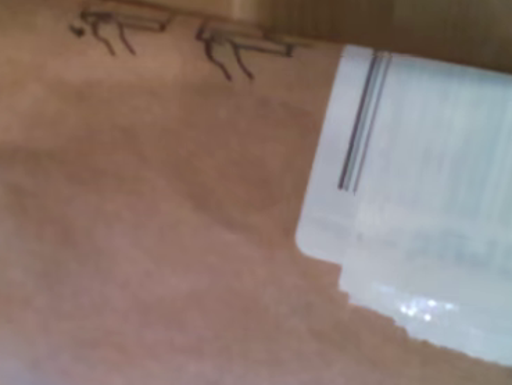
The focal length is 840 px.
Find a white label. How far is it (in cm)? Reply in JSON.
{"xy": [446, 211], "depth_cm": 14.0}
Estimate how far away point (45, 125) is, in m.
0.155
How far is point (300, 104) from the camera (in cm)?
14.4
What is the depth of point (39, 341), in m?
0.170
